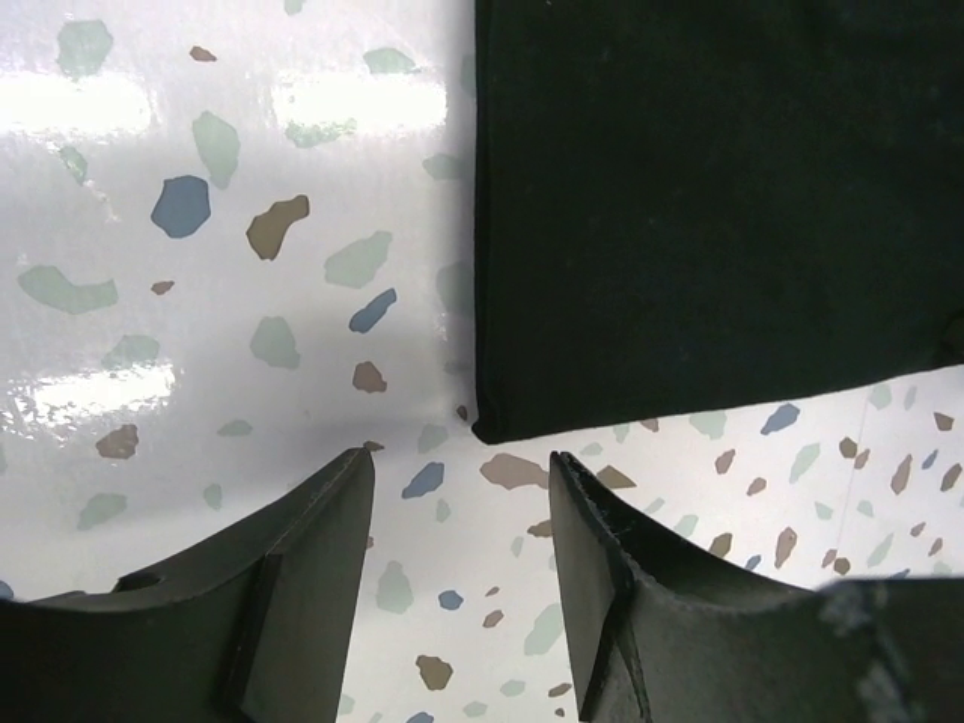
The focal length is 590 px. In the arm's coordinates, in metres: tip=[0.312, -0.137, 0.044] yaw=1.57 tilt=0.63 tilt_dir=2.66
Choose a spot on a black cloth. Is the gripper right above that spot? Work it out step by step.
Black cloth: pixel (720, 184)
Going straight down, the gripper lands at: (425, 414)
Error right in the picture ≈ 0.094 m
Error up in the picture ≈ 0.069 m
Picture right, in the arm's axes = (cos(yaw), sin(yaw)) = (cos(1.57), sin(1.57)) = (0.001, 1.000)
Picture up, in the arm's axes = (-sin(yaw), cos(yaw)) = (-1.000, 0.001)
Move = error right × picture right + error up × picture up = 0.094 × (0.001, 1.000) + 0.069 × (-1.000, 0.001) = (-0.069, 0.094) m
New position = tip + move = (0.312, -0.137) + (-0.069, 0.094) = (0.243, -0.043) m
Distance to move = √((-0.069)² + 0.094²) = 0.117 m
Lined up (within 0.02 m)? 0.117 ≥ 0.02, so no
